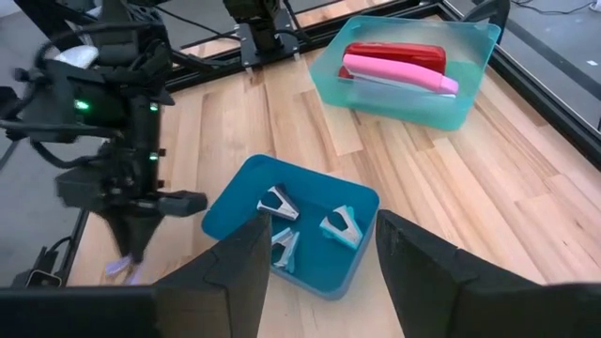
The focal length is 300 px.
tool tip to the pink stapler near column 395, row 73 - 15.7 inches
